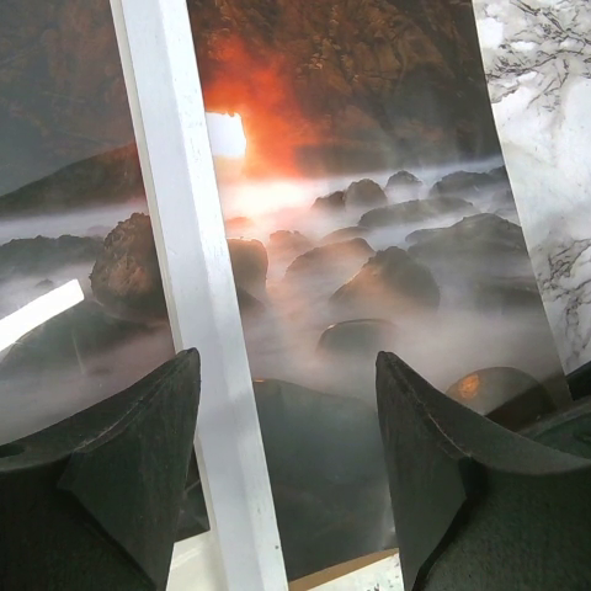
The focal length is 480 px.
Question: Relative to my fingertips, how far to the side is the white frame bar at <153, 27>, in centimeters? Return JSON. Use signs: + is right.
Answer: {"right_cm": -6.2}

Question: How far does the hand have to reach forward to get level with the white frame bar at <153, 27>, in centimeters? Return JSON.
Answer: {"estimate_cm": 14.6}

